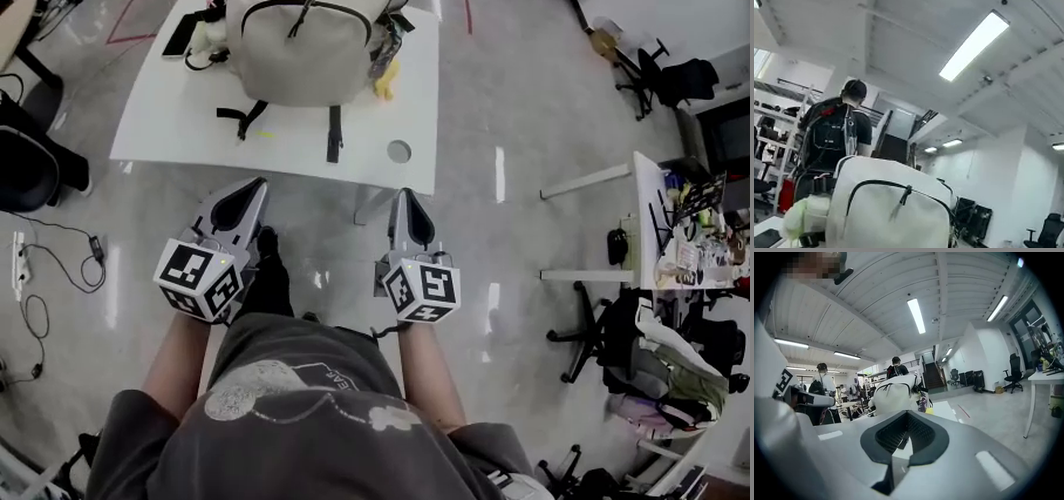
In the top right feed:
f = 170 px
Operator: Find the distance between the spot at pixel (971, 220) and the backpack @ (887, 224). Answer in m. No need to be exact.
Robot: The distance is about 3.63 m.
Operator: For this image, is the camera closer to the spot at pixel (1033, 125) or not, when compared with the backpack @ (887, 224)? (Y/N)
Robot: N
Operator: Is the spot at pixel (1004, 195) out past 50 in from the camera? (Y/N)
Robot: Y
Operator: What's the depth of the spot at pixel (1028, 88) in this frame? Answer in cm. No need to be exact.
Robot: The depth is 237 cm.
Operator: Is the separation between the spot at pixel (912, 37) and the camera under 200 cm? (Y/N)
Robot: N
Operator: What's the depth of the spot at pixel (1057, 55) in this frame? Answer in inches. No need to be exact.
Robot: Approximately 58 in.
